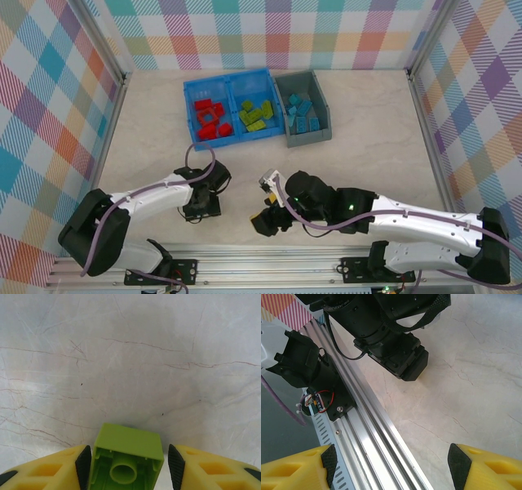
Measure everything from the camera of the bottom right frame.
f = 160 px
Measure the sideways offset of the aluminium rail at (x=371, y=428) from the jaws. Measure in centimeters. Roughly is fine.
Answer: 4 centimeters to the left
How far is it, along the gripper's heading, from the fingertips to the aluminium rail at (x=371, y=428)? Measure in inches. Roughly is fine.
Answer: approximately 7 inches
